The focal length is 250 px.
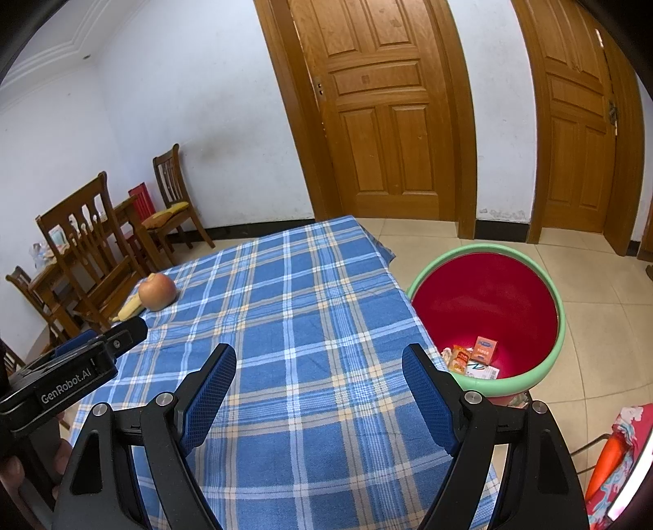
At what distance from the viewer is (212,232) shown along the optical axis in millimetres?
2016

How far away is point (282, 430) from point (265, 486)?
0.192ft

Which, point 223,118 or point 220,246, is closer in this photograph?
point 223,118

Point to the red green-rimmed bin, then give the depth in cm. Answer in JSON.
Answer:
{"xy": [490, 298], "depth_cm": 37.6}

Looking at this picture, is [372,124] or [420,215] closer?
[372,124]

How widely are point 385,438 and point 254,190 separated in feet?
5.520

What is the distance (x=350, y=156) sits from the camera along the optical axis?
56.91 inches

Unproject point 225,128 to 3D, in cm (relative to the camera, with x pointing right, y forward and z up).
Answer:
(-61.0, 133.3, 97.1)

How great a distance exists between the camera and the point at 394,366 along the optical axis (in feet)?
0.752

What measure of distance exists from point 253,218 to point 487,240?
1.570 metres

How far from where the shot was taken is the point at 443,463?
0.141m

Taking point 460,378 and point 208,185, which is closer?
point 460,378

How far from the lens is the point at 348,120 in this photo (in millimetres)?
1294

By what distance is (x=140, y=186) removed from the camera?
1762 mm

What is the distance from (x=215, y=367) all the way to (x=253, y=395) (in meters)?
0.169

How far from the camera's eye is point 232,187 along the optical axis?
64.49 inches

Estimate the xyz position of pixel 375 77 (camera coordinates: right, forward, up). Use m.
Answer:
(0.306, 1.050, 1.123)

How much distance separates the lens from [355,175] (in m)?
1.520
